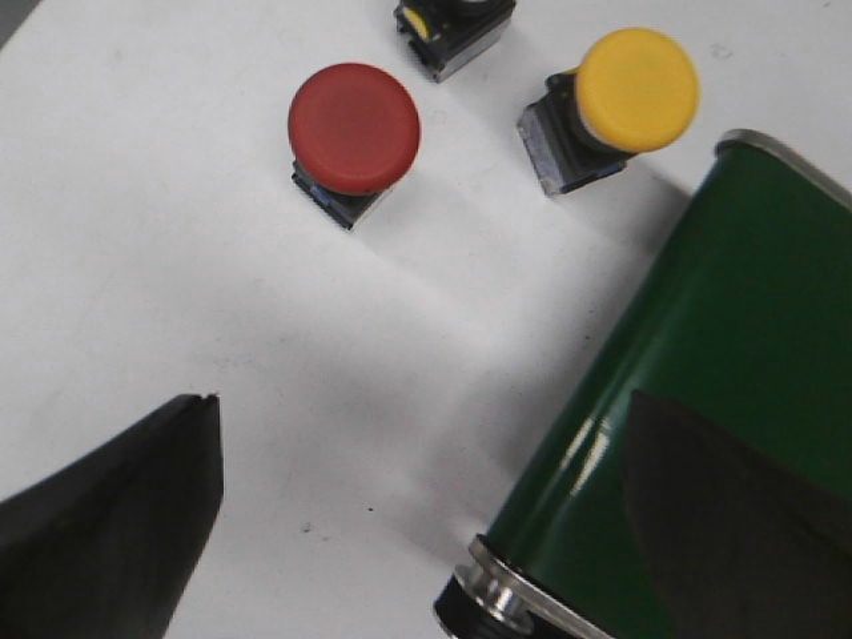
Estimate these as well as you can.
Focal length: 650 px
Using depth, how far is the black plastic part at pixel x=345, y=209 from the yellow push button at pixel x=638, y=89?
4.0 inches

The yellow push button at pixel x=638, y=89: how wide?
1.5 inches

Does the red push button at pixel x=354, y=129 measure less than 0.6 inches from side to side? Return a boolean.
false

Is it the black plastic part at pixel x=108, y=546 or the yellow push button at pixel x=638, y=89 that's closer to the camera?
the black plastic part

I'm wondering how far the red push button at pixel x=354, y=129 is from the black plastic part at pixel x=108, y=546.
5.3 inches

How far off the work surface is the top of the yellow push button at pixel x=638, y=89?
3.0 inches

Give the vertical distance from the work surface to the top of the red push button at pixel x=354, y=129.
3.0 inches

